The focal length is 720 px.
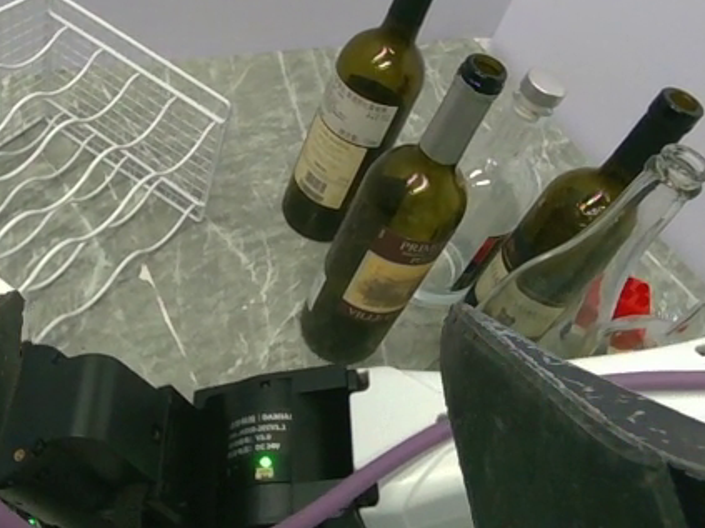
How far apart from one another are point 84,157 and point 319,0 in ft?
1.18

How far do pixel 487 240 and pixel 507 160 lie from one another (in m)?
0.07

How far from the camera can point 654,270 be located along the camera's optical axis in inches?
33.59

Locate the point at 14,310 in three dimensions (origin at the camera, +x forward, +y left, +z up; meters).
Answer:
(0.137, 0.068, -0.010)

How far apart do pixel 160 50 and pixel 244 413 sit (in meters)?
0.61

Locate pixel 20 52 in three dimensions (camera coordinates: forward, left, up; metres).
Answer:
(0.695, 0.342, 0.218)

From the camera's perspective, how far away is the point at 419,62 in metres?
0.58

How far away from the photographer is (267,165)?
2.466 feet

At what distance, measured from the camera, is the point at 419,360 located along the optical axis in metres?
0.66

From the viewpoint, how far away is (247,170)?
2.417 ft

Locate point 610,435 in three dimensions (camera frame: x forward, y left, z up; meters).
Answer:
(0.088, -0.029, -0.020)

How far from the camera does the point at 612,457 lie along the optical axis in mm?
86

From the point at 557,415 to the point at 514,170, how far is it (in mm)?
531

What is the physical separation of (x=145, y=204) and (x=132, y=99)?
5.91 inches

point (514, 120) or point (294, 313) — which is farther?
point (294, 313)

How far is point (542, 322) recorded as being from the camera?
538 millimetres

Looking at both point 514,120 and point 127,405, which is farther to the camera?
point 514,120

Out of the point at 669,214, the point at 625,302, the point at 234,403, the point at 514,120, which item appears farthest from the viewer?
the point at 625,302

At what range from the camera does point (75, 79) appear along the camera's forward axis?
69.6 centimetres

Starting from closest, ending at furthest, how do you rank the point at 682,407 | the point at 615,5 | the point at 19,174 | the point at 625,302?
the point at 682,407 < the point at 19,174 < the point at 625,302 < the point at 615,5

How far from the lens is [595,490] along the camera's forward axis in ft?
0.30

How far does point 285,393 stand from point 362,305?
25.8cm

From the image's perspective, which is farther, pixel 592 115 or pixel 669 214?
pixel 592 115
